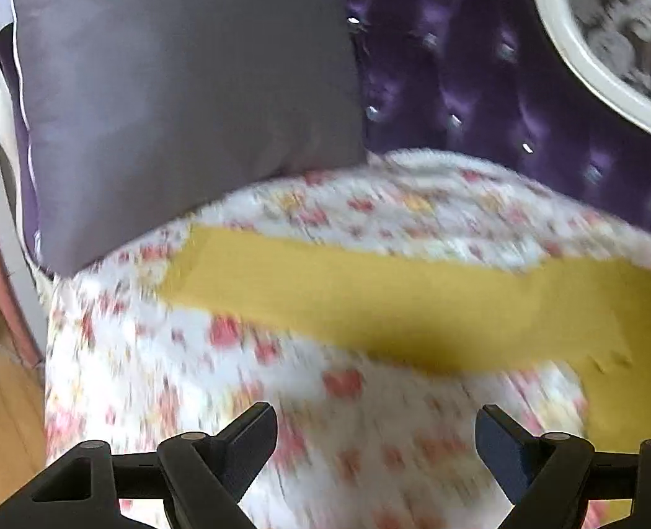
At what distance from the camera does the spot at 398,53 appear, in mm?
546 mm

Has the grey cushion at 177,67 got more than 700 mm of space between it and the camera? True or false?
False

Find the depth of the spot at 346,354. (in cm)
28.4 cm

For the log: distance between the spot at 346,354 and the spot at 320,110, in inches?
10.4 in

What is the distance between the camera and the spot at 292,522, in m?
0.215 m

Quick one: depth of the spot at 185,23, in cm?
33.2 cm

